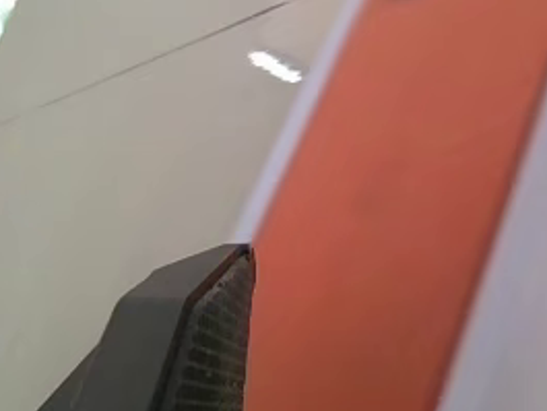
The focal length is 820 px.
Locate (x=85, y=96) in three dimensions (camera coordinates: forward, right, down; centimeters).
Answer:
(53.2, -11.7, -6.9)

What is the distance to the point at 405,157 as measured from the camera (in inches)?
7.11

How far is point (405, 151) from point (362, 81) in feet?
0.122

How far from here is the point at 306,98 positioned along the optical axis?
23.0 cm

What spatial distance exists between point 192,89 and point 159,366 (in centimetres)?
33.8

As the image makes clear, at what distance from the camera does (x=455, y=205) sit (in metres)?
0.159

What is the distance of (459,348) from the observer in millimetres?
140

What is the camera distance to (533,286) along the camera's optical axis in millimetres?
140

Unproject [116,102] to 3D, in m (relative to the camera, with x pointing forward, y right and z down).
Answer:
(0.484, -0.089, -0.060)

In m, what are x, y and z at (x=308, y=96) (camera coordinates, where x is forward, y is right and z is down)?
(0.230, 0.010, -0.031)

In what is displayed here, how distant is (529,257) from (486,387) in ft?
0.081

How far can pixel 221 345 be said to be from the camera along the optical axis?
0.083 m

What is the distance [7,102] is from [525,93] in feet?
1.958

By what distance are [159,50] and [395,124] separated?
11.47 inches

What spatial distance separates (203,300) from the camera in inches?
3.17

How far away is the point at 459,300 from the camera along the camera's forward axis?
0.145m

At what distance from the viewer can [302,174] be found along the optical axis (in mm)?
214
